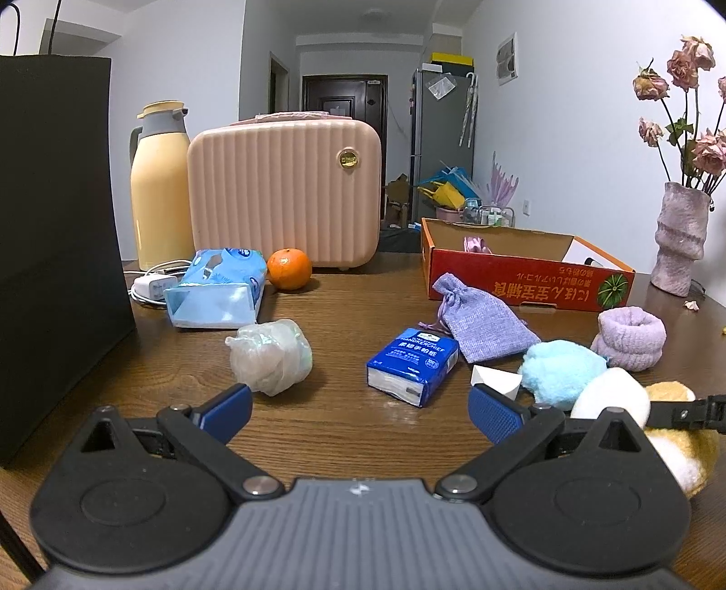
- To carry something from the blue plastic tissue pack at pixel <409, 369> over to the orange fruit at pixel <288, 267>, which direction in the camera image does the arm travel, left or right? Return JSON.
- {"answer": "left"}
- If the blue plastic tissue pack and the orange fruit at pixel <288, 267> were slid sideways until both sat on one line of sight from the camera, which would block the view of the other, the orange fruit at pixel <288, 267> or the blue plastic tissue pack? Return JSON.
- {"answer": "the blue plastic tissue pack"}
- To start with the rightmost of the two items in the image, which should the arm pick up, the orange fruit at pixel <288, 267> or the cream thermos jug? Return JSON.
- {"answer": "the orange fruit"}
- Where, left or right, would the cream thermos jug be in a left-right mirrored copy of the picture? Return JSON.
- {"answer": "right"}
- Towing the blue plastic tissue pack and the orange fruit at pixel <288, 267> away from the lens together, is the orange fruit at pixel <288, 267> the trailing one? Return JSON.
- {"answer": "no"}
- Cropping slivers off the image's upper edge, which object is lost sooner, the blue plastic tissue pack or the cream thermos jug? Return JSON.
- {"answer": "the cream thermos jug"}
